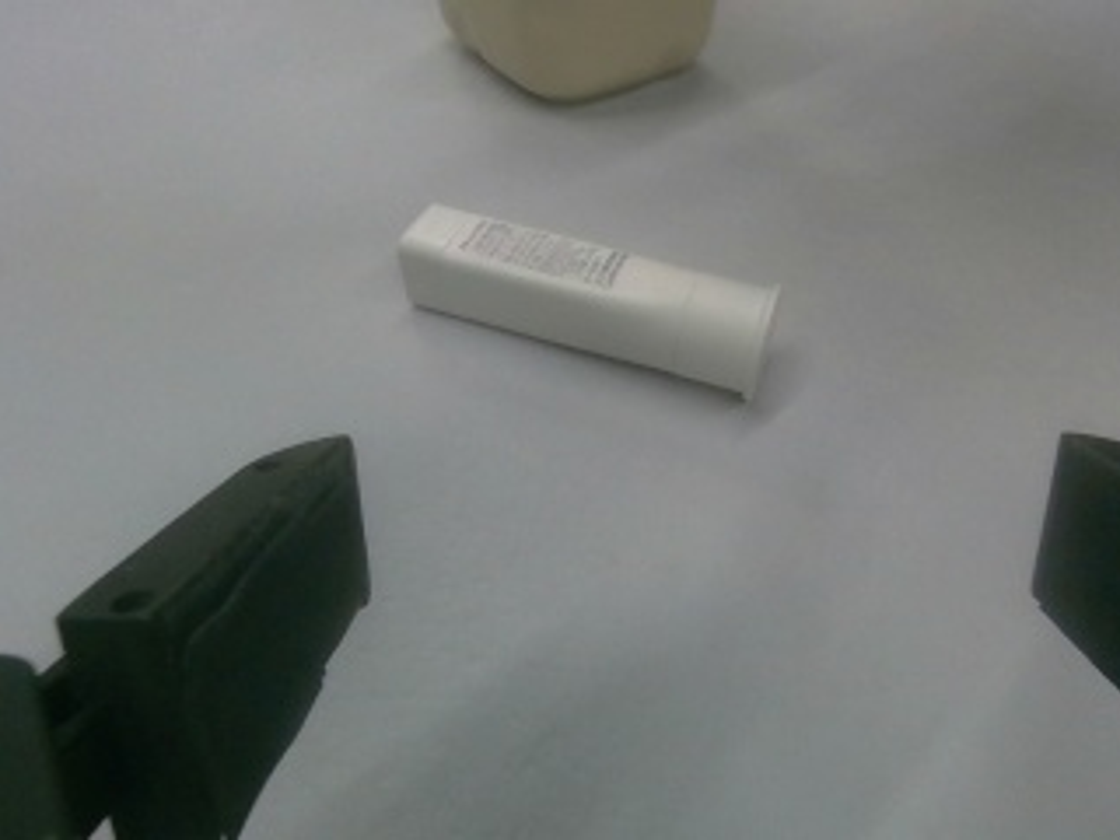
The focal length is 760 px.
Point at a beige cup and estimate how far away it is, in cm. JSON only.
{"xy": [575, 43], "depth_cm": 23.8}
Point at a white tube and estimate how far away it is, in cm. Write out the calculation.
Location: (586, 295)
Endpoints: (397, 250), (763, 344)
Apparent size = √((763 − 397)² + (344 − 250)²) = 378 px
Physical size ≈ 8.8 cm
Depth = focal length × physical size ÷ apparent size = 760 × 8.8 ÷ 378 = 17.7 cm
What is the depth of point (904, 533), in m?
0.159
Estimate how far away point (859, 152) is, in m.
0.256
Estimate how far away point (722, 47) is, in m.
0.297
